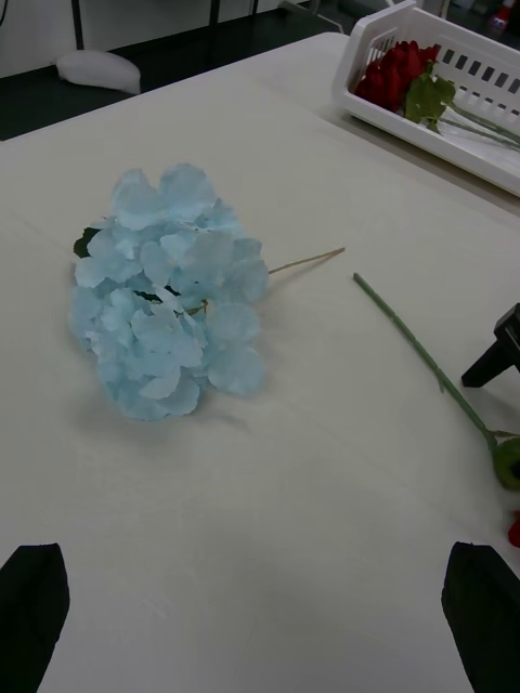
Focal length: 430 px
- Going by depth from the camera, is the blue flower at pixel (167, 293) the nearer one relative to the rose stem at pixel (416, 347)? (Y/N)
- Y.
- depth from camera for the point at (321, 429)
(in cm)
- Approximately 32.4 cm.
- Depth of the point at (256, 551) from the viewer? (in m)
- Approximately 0.263 m.
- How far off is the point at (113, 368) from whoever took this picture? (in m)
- Approximately 0.279 m.
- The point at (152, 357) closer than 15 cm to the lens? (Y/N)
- N.
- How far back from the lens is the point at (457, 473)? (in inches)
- Approximately 12.8 in.
